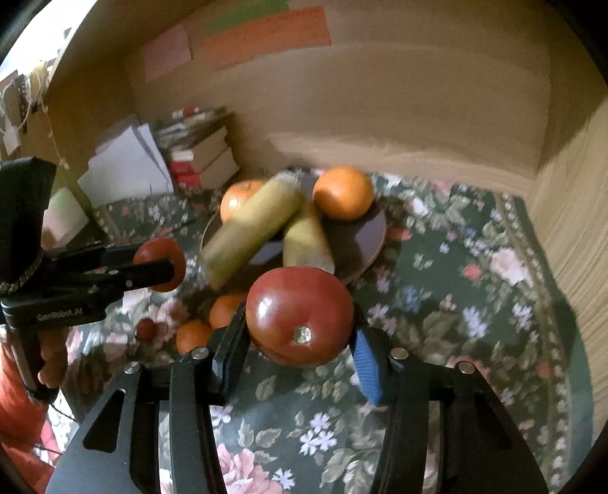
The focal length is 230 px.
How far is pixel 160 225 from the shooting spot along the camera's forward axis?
311mm

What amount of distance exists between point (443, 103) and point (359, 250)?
228 mm

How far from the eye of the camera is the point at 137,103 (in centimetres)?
36.0

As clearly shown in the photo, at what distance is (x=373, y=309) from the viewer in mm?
177

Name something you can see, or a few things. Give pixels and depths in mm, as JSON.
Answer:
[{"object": "floral cloth", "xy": [437, 285], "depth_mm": 179}]

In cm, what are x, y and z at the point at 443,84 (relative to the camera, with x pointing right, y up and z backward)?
(18.1, 20.7, -19.2)

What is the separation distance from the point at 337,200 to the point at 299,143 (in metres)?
0.174

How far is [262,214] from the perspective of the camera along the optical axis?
0.183m

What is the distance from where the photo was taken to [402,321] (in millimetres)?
165

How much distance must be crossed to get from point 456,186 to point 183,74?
48.6cm

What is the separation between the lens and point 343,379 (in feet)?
0.461

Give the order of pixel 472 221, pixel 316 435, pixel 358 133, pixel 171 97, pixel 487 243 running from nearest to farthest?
pixel 316 435, pixel 487 243, pixel 472 221, pixel 358 133, pixel 171 97

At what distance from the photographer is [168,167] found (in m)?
0.333

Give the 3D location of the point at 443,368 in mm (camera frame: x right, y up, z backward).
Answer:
(53, -42, -65)

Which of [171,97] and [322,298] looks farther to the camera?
[171,97]

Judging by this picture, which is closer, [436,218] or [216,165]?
[436,218]

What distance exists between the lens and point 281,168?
38.8cm

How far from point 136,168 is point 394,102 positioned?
0.410 meters
